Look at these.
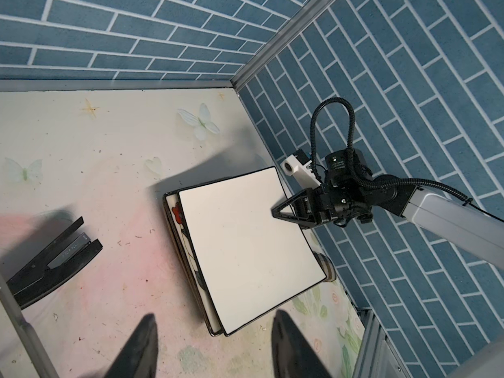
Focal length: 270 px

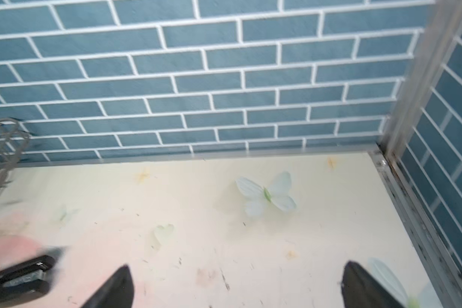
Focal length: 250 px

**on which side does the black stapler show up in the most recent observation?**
left

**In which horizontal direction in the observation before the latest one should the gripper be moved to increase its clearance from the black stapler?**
right

